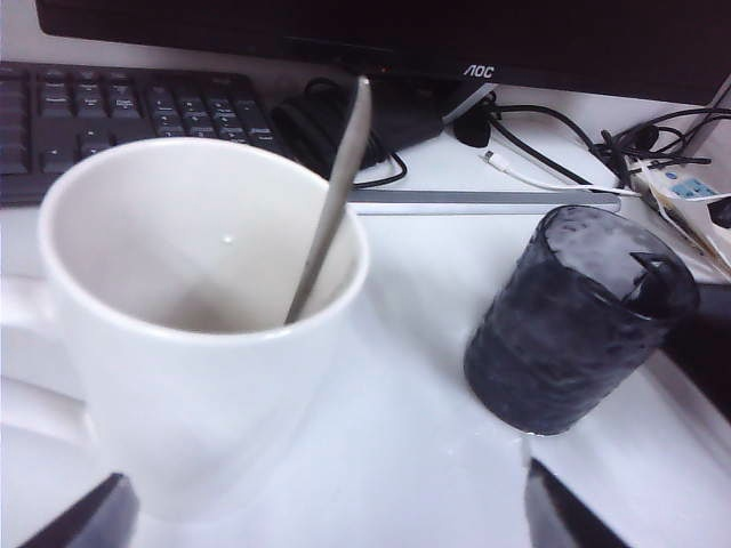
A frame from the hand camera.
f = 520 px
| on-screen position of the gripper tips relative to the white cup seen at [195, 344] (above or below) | Below |
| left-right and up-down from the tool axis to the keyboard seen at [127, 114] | Left: 15.1cm; up: 0.8cm |
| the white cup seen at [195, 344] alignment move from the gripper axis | Left: 3.0cm; up: 1.1cm |
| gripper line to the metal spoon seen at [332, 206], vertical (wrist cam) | Up: 2.0cm |
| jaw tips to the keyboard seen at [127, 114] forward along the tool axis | 27.3cm |
